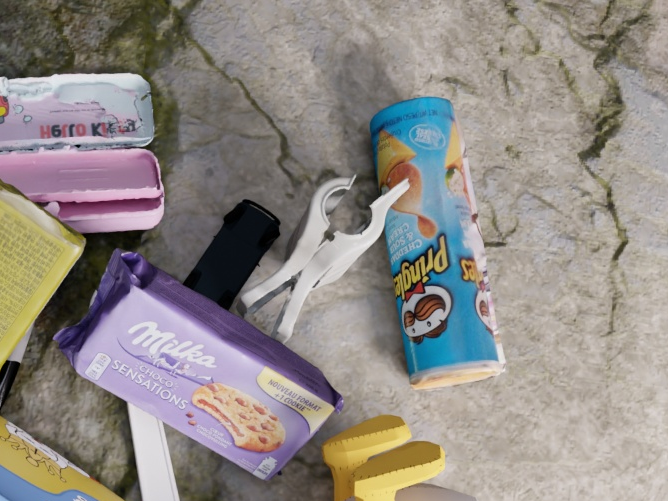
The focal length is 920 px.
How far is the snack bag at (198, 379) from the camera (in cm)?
68.7
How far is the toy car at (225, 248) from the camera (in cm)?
74.5
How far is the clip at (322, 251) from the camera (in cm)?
70.9
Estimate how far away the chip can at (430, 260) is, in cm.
74.6
